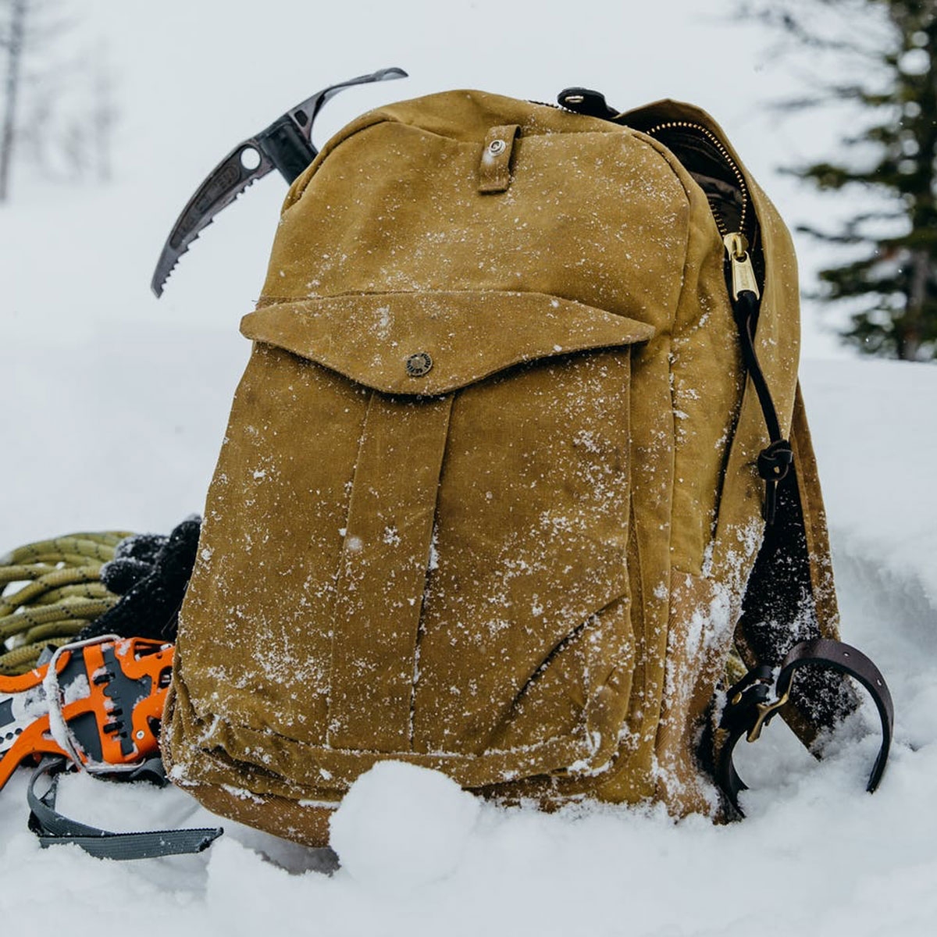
The span of the snowball from edge to edge is 79 mm.
The tan canvas backpack is roughly 398 mm across.
distance from the tan canvas backpack at (512,477) to the gray webbing strap at (101,837) is roughly 312 mm
